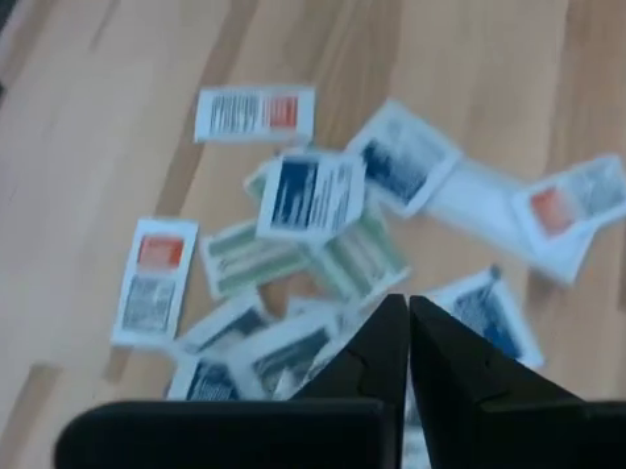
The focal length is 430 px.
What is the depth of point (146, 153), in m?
0.23
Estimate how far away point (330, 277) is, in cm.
20.6
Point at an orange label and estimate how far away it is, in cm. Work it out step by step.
Location: (160, 254)
Edge pixels: (140, 252), (181, 252)
Size in the image = 181 - 140 = 41 px
Real size ≈ 2.1 cm
Depth = focal length · real size / size in the image = 430 · 2.1 / 41 = 22.0 cm
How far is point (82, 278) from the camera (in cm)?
21.0
